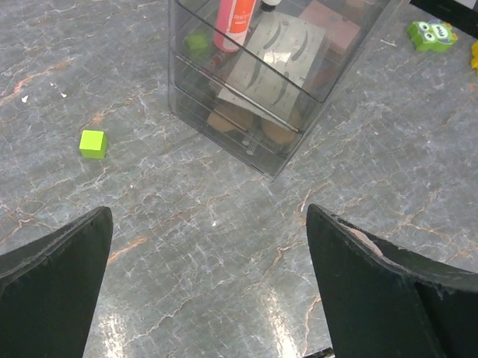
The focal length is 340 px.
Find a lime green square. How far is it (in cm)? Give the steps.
Pixel: (93, 138)
Edges: (93, 130), (93, 158)
Apparent size = 158 - 130 = 28 px
Actual size: about 3.3 cm
Depth = focal length * actual size / apparent size = 340 * 3.3 / 28 = 40.1 cm
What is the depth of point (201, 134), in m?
0.437
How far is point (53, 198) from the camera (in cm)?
38.1
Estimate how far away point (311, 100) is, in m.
0.282
